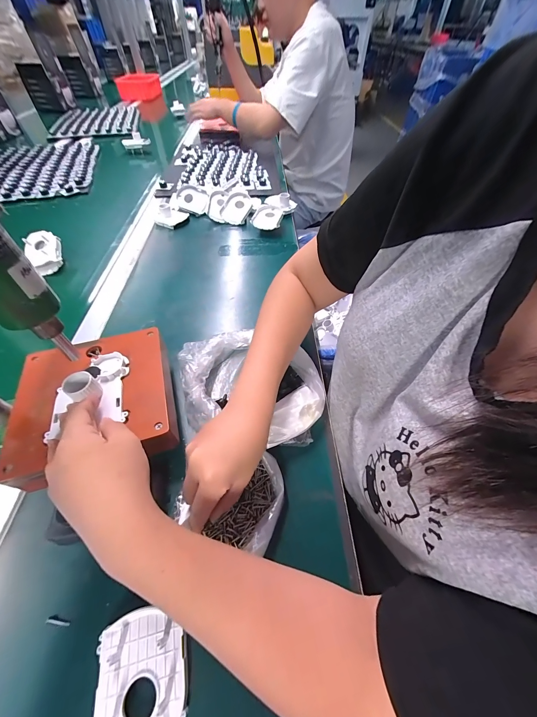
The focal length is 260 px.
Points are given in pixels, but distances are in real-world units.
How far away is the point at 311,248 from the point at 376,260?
0.326 ft

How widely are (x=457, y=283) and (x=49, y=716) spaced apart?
0.439 m

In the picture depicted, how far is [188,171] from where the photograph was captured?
79.5cm

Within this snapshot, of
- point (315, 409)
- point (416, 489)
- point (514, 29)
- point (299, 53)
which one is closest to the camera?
point (416, 489)

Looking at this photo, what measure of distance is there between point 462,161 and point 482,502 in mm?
224

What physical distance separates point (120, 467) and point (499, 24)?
7.473 ft

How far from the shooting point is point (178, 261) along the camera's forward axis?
559 mm

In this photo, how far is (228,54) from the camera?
90.5cm

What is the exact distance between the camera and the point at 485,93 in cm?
16.7

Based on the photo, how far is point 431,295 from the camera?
207mm

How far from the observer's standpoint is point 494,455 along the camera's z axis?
15.4 cm

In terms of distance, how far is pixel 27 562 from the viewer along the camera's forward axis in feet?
0.834

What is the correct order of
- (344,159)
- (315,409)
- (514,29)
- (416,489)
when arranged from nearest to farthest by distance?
(416,489)
(315,409)
(344,159)
(514,29)

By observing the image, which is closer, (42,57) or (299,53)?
(299,53)

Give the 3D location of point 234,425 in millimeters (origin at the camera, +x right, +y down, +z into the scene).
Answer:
(-32, 62, 244)

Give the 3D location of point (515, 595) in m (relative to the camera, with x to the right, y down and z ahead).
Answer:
(0.123, 0.117, 0.131)

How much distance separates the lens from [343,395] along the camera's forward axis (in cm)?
31.9

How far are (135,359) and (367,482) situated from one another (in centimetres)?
28.7

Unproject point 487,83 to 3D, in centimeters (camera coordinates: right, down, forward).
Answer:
(13.7, -17.2, 16.5)

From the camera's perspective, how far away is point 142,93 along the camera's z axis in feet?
4.451

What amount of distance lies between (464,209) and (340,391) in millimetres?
206

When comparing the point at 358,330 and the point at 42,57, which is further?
the point at 42,57

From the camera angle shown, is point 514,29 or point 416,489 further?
point 514,29
